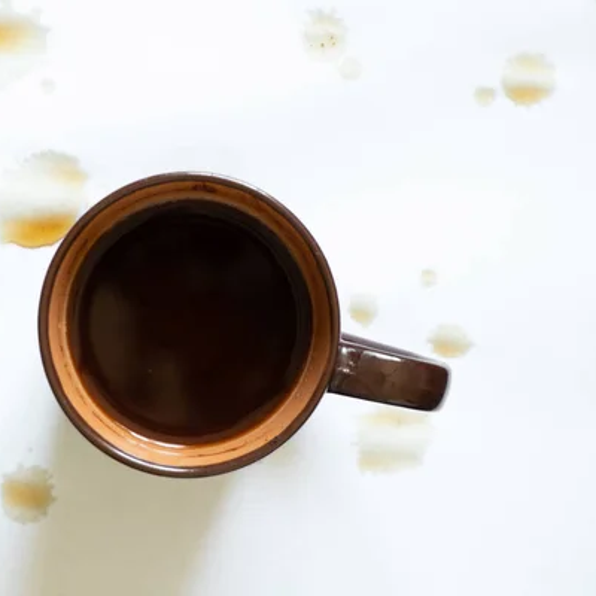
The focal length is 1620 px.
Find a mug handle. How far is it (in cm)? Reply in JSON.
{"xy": [388, 374], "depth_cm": 43.1}
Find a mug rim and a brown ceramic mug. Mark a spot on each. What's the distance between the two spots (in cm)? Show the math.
Mug rim: pixel (88, 425), depth ≈ 44.4 cm
Brown ceramic mug: pixel (204, 328), depth ≈ 47.9 cm
Gap across the image ≈ 4.1 cm
Depth gap = 47.9 − 44.4 = 3.5 cm
Total distance = √(gap across the image² + depth gap²) = √(4.1² + 3.5²) = 5.4 cm
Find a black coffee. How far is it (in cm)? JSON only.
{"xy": [191, 322], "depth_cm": 47.9}
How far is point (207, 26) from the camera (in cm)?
48.2
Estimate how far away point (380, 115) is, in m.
0.48
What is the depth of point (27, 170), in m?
0.48
